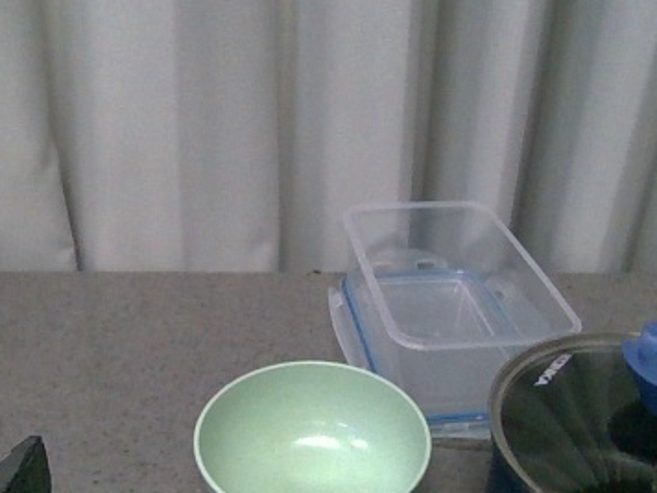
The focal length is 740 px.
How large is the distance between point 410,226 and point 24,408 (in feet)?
1.196

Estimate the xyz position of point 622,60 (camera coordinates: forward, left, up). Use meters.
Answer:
(0.637, -0.244, 0.155)

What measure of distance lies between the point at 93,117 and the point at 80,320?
17.2cm

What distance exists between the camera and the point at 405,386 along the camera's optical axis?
0.485 metres

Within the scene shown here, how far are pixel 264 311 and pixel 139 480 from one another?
212 millimetres

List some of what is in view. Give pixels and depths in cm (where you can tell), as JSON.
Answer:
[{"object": "green bowl", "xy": [314, 453], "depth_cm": 46.6}, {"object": "glass lid", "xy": [656, 484]}]

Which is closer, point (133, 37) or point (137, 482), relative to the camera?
point (137, 482)

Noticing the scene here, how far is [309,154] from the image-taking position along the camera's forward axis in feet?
2.171

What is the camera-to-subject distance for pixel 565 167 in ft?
2.290

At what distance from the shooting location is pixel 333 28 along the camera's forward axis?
1.990 ft

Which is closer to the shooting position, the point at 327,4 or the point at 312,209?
the point at 327,4

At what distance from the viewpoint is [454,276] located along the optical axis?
27.06 inches

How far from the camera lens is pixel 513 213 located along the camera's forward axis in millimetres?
723

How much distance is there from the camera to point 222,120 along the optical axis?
62.4 cm

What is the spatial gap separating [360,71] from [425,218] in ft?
0.482

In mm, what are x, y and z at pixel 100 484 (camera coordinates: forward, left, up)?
(448, 144, -151)

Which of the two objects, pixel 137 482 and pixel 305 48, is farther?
pixel 305 48

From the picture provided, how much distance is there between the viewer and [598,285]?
705 millimetres
